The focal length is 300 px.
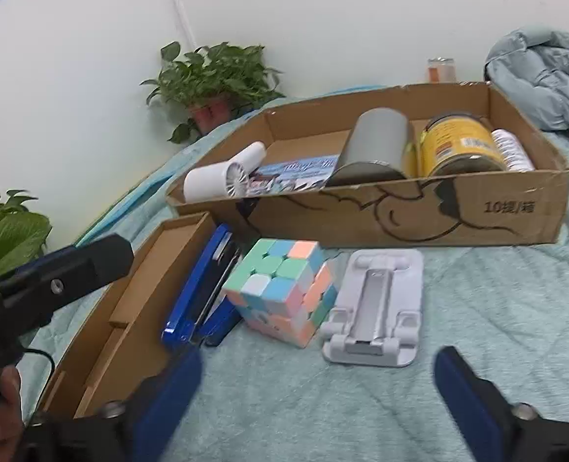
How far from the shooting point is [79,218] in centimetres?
74.8

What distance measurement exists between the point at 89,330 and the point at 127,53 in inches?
38.01

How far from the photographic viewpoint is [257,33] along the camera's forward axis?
0.939 meters

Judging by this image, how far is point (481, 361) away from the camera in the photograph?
0.499ft

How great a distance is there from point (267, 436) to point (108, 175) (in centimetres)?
91.5

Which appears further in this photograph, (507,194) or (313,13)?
(313,13)

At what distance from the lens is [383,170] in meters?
0.236

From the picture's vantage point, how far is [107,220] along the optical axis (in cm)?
53.9

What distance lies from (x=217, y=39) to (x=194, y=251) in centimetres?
105.8

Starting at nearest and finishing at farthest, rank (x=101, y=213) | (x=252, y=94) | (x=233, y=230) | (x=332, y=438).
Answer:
1. (x=332, y=438)
2. (x=233, y=230)
3. (x=101, y=213)
4. (x=252, y=94)

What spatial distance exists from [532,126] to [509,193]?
137mm

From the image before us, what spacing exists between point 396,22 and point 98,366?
110.7cm

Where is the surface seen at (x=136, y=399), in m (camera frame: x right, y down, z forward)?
(-0.041, 0.044, 0.065)

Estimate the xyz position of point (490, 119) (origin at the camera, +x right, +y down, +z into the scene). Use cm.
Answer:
(36.0, -21.2, 42.3)

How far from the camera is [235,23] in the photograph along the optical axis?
93.4cm

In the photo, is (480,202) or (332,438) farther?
(480,202)

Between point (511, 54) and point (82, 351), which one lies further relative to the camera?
point (511, 54)

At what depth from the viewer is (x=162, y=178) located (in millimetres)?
633

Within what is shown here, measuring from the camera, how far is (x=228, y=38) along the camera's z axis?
0.981 meters

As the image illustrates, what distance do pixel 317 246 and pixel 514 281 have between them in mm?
164

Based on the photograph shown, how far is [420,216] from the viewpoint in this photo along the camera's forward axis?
23.7cm

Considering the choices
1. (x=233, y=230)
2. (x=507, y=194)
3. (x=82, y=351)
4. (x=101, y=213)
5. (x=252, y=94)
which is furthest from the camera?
(x=252, y=94)

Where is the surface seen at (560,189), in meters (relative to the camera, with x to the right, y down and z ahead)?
(0.216, -0.040, 0.163)
